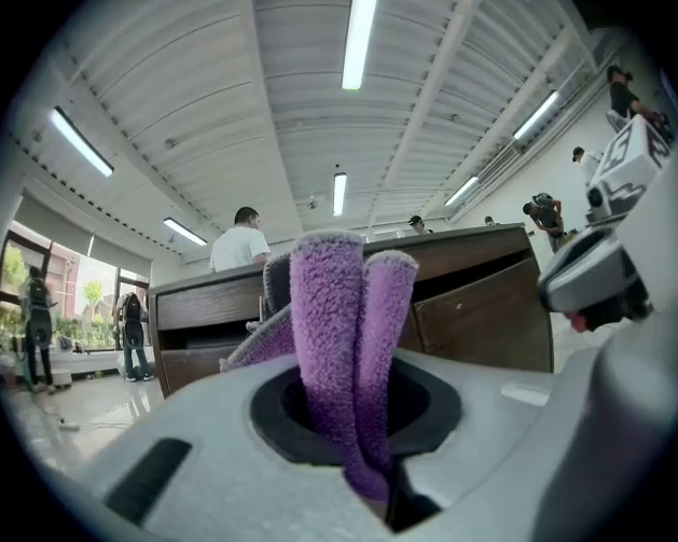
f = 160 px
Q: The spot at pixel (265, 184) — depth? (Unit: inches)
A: about 97.5 in
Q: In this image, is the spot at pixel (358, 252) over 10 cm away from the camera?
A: no
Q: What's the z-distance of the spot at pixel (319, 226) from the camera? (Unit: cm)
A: about 432.1 cm
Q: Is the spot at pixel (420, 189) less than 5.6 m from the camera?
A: yes
